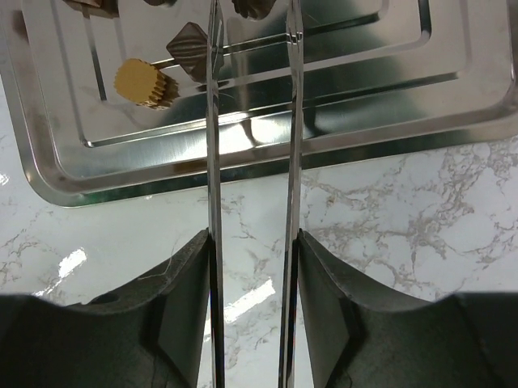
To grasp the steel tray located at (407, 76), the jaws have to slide right.
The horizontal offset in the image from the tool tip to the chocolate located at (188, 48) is 4.1 cm left.
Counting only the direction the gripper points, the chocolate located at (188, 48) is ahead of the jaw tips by 11.7 cm.
